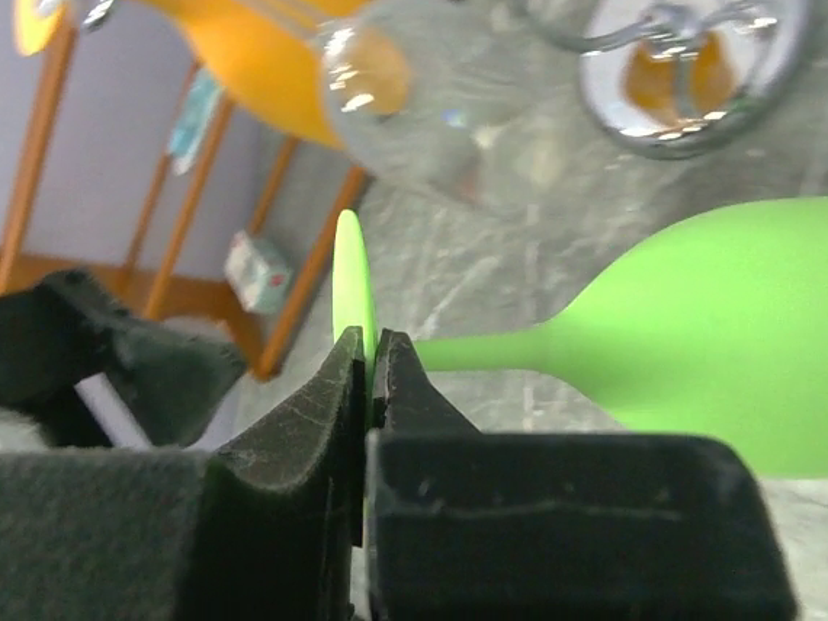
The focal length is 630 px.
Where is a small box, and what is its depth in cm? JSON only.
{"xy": [259, 271], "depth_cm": 71.6}
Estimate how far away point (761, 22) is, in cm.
33.8
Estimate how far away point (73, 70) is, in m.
0.77
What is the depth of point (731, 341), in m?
0.15
